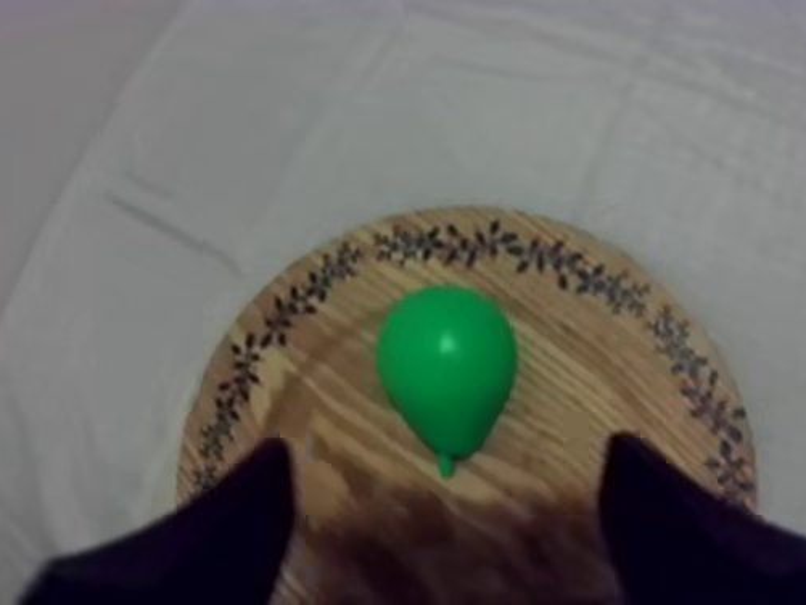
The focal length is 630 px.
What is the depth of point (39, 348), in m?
0.434
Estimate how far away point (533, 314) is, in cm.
33.5
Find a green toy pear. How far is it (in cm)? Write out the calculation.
Location: (448, 345)
Edge pixels: (405, 296), (493, 423)
Size in pixels = sqrt((493 - 405)^2 + (423 - 296)^2) = 155 px
Real size ≈ 7.6 cm
Depth = focal length * real size / size in pixels = 630 * 7.6 / 155 = 30.9 cm
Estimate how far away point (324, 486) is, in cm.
34.6
